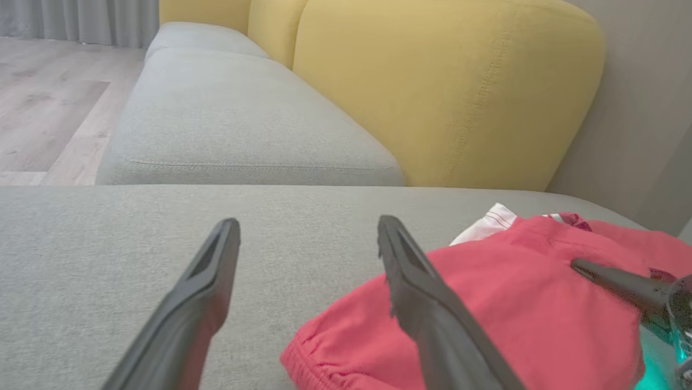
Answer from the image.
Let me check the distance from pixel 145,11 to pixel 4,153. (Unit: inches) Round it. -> It's about 100 inches.
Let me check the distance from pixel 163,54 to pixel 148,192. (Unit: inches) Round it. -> It's about 40 inches.
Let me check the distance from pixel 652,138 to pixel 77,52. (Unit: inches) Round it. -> It's about 132 inches.
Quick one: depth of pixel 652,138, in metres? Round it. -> Approximately 0.68 metres.
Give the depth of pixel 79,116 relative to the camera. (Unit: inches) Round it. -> Maybe 56 inches.
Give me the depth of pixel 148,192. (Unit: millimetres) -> Pixel 148,192 sits about 372 millimetres away.
